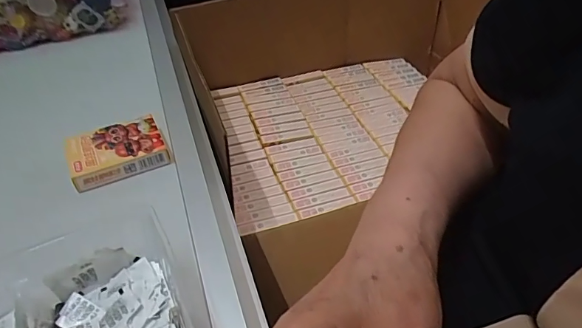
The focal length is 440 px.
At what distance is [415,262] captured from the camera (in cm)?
20.6

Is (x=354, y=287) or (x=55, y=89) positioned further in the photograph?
(x=55, y=89)

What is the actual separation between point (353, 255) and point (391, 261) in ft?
0.06

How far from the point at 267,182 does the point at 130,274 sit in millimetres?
361

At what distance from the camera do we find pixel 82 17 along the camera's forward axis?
62.9 cm

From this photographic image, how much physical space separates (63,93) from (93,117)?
0.203ft

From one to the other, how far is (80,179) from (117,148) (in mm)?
45

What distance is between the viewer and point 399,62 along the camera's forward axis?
927 millimetres

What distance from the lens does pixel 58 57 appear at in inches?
25.71

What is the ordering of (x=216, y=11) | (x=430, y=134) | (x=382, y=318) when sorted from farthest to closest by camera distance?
1. (x=216, y=11)
2. (x=430, y=134)
3. (x=382, y=318)

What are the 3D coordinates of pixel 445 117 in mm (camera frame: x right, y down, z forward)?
(117, -35, 336)

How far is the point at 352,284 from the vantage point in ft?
0.65

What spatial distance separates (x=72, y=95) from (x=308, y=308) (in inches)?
25.68

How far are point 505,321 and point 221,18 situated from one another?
2.230ft

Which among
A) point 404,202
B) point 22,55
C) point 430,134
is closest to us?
point 404,202

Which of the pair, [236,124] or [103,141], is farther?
[236,124]

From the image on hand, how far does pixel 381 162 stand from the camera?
27.96 inches

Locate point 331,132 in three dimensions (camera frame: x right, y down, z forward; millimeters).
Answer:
(72, -55, 774)

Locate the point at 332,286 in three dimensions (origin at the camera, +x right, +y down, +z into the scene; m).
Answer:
(0.019, 0.055, 0.198)

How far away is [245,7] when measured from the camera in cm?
77.6

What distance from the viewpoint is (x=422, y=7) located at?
871 mm

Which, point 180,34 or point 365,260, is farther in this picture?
point 180,34

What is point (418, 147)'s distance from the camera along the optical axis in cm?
31.6
